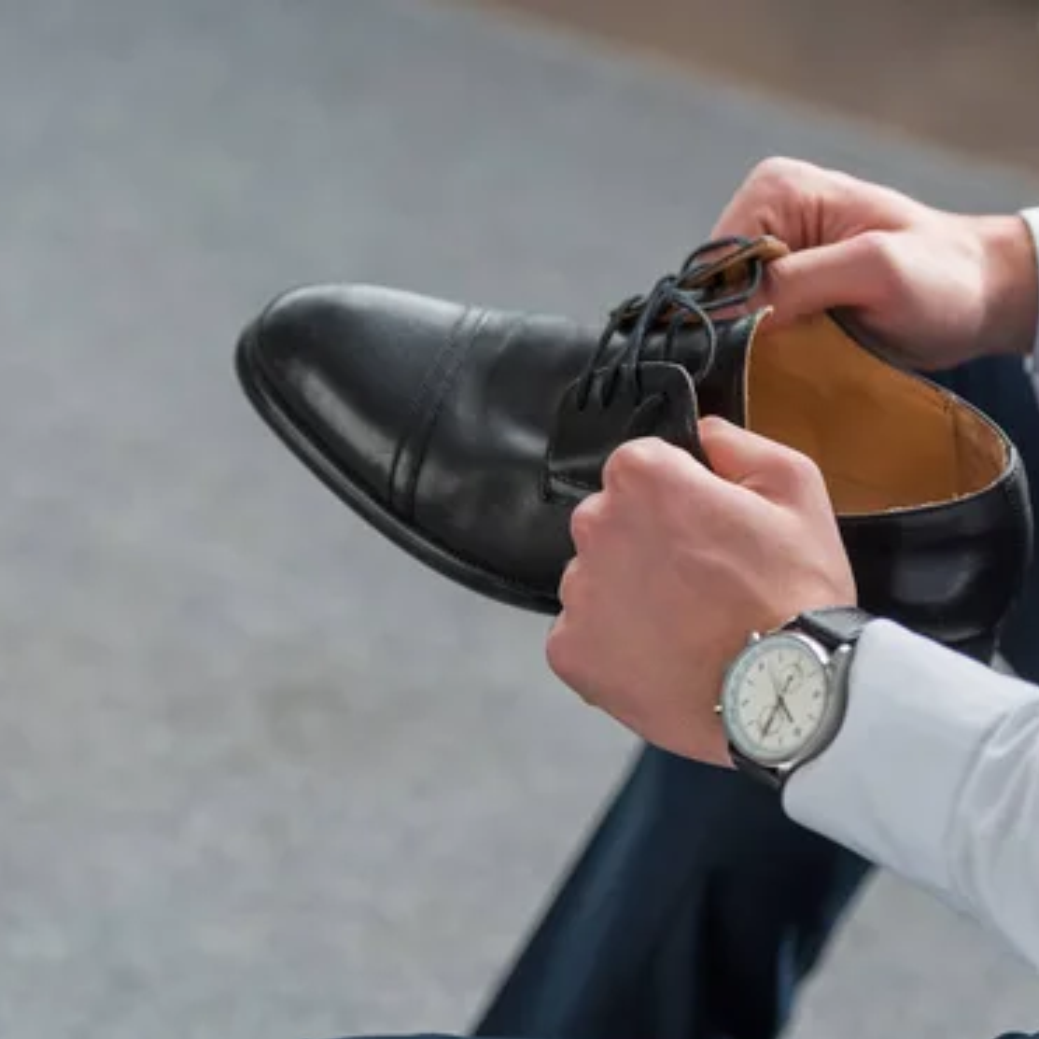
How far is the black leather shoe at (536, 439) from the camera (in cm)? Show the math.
Opposite edges: (239, 383), (1022, 464)
Physical span parallel to the image plane ≈ 31.9 cm
Apparent span = √((1022 − 239)² + (464 − 383)²) = 787 px
Focal length ≈ 4980 px
Distance = focal length × physical span / apparent span = 4980 × 31.9 / 787 = 201.9 cm
